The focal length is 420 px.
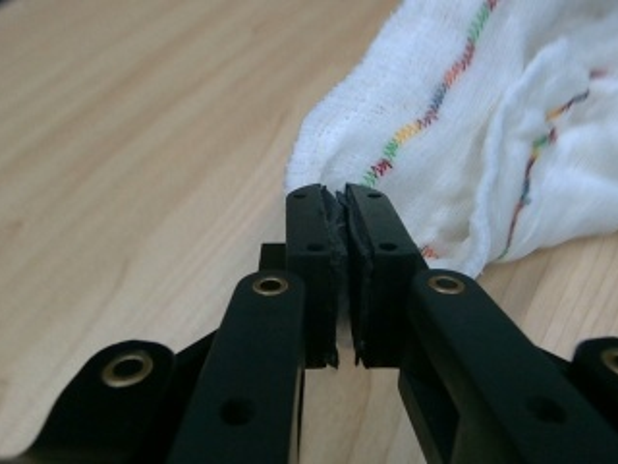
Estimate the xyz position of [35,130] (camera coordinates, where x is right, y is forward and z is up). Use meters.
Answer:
(-0.153, 0.231, 0.057)

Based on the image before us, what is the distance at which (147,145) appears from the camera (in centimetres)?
22.0

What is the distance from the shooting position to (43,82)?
25.2 cm

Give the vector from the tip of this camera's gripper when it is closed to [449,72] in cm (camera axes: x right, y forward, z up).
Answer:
(3.4, 1.7, 5.6)

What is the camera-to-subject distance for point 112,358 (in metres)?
0.062

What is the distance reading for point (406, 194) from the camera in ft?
0.412

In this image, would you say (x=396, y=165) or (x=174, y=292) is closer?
(x=396, y=165)

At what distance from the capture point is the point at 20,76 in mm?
256

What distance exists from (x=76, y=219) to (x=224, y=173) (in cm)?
7.4

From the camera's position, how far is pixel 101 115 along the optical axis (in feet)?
0.769

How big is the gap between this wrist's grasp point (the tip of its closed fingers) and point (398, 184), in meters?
0.027

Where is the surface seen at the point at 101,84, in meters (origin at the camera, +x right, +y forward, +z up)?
(-0.125, 0.248, 0.089)

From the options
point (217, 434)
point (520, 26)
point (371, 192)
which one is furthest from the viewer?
point (520, 26)

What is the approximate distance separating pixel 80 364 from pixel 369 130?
14.3 cm

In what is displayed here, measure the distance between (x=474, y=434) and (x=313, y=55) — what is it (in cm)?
23.4

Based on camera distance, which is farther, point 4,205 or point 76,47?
point 76,47

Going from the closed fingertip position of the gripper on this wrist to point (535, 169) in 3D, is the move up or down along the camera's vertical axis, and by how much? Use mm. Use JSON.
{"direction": "up", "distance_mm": 31}

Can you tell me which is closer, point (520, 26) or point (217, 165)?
point (520, 26)

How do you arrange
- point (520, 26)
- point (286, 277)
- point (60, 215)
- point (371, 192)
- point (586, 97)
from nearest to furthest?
point (286, 277) → point (371, 192) → point (520, 26) → point (586, 97) → point (60, 215)

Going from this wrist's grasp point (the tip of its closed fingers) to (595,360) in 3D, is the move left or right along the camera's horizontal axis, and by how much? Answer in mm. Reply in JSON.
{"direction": "right", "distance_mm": 32}

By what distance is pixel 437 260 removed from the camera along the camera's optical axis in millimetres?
150

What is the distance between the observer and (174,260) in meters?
0.184

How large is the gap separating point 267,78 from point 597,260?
187 mm

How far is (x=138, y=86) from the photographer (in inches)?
9.61

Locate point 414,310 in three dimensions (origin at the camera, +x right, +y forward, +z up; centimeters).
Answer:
(1.8, 7.3, -1.4)

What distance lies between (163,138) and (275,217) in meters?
0.082

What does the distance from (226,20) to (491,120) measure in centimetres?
20.2
